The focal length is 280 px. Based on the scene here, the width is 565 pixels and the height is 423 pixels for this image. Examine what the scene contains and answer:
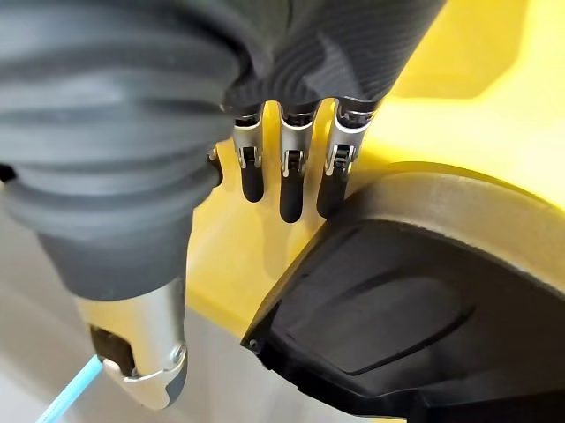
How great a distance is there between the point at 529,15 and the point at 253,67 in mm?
126

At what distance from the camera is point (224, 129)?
5.9 cm

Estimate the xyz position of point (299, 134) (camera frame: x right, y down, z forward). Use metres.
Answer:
(0.015, -0.045, 0.137)

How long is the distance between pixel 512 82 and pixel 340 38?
11.1 cm

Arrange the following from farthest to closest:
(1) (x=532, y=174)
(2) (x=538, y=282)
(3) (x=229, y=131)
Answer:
1. (1) (x=532, y=174)
2. (2) (x=538, y=282)
3. (3) (x=229, y=131)

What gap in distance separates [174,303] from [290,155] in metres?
0.10

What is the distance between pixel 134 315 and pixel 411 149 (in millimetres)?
151

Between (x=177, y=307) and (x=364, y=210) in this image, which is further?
(x=364, y=210)

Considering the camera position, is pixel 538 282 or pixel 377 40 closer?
pixel 377 40

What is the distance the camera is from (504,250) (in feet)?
0.39

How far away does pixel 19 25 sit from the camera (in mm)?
34

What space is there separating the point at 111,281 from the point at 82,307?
0.01 meters

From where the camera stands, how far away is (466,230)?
12.7 cm

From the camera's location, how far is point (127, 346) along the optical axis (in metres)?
0.08

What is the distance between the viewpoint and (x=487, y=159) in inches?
5.59

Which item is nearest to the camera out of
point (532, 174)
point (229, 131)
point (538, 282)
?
point (229, 131)

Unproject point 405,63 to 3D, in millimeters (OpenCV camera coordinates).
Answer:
(39, -46, 80)

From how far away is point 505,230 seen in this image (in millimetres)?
123

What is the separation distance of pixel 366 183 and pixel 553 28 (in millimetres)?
98

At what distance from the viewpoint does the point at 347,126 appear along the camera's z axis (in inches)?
4.57

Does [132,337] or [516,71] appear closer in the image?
[132,337]

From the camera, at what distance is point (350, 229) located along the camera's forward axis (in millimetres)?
165

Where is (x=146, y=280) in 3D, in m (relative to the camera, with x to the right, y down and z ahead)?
(-0.029, 0.013, 0.065)
